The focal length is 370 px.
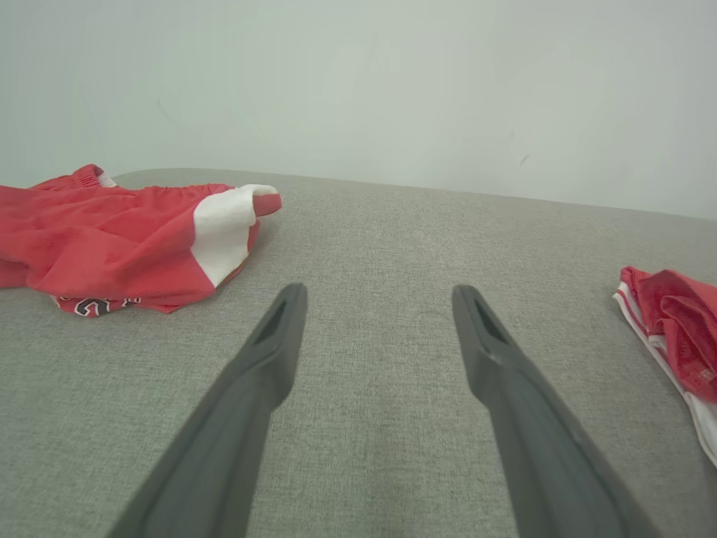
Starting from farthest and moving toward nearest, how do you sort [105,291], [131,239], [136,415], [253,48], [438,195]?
1. [253,48]
2. [438,195]
3. [131,239]
4. [105,291]
5. [136,415]

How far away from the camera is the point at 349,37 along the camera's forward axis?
521mm

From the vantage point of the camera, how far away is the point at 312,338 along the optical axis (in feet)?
0.708

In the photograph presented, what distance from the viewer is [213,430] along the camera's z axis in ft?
0.210

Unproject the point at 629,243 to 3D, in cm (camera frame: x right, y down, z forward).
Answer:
(26.7, -2.5, 34.5)

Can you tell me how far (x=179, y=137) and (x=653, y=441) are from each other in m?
0.690

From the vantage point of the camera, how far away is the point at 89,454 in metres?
0.160

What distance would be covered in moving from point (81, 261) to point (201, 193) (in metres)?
0.106

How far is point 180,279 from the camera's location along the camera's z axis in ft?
0.713

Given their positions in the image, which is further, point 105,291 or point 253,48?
point 253,48

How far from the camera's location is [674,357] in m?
0.200

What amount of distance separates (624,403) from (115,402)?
27.2 centimetres

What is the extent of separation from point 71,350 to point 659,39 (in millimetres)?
767

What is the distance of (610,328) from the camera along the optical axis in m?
0.236

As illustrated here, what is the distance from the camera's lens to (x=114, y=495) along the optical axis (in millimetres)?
147

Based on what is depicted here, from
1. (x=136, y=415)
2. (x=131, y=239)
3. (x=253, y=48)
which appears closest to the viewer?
(x=136, y=415)

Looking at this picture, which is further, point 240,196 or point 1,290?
point 1,290

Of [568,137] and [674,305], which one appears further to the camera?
[568,137]

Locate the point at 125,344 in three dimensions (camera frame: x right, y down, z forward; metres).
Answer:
(-0.135, 0.044, 0.209)

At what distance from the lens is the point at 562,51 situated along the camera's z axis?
1.694ft

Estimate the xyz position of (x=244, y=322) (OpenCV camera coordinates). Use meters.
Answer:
(-0.070, 0.033, 0.224)

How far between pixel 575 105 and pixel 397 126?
0.907 feet

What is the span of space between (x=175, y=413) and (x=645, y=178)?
764mm
